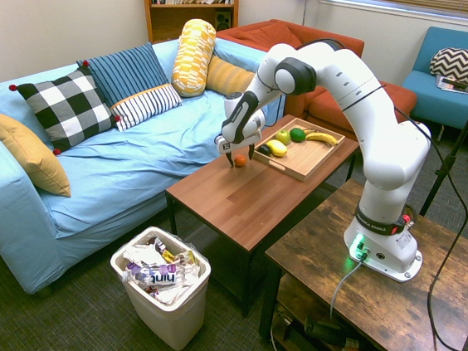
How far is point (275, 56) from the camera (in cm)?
95.8
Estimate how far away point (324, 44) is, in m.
0.890
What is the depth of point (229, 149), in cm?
138.7
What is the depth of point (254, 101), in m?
1.052
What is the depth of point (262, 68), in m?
1.032
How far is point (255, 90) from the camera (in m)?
1.047
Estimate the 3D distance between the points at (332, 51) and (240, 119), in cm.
37.6
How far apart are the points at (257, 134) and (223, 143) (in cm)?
15.2
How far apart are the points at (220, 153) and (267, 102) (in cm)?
39.1
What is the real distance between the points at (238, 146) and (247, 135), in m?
0.203
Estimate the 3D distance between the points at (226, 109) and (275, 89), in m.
0.291
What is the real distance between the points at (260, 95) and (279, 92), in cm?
6.0
